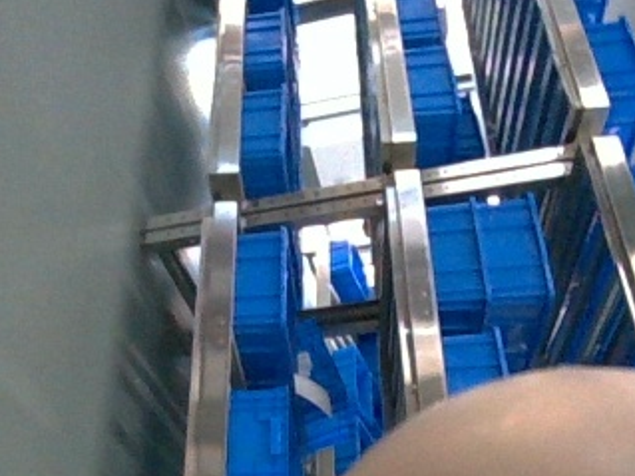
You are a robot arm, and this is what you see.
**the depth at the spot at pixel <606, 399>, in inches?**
3.1 inches

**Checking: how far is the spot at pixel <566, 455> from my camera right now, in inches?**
2.9 inches

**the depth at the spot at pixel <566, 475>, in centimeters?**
7.1 centimeters

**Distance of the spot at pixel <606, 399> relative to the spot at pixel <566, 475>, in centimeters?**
1.1 centimeters

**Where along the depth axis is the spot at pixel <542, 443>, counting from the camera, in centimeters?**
7.5 centimeters

